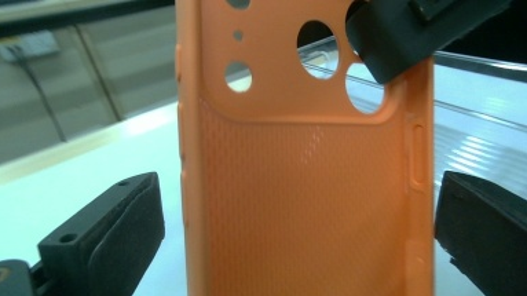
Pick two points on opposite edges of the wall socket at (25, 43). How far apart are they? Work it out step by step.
True size ≈ 7.2 cm
Edge pixels: (24, 35), (28, 56)
Apparent size = √((28 − 24)² + (56 − 35)²) = 21 px
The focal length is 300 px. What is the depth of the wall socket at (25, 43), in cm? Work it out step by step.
Depth = focal length × true size / apparent size = 300 × 7.2 / 21 = 102.9 cm
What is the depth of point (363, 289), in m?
0.093
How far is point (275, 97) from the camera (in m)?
0.067
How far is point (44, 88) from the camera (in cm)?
115.4
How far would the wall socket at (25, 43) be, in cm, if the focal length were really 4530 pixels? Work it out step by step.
Depth = focal length × true size / apparent size = 4530 × 7.2 / 21 = 1553.1 cm
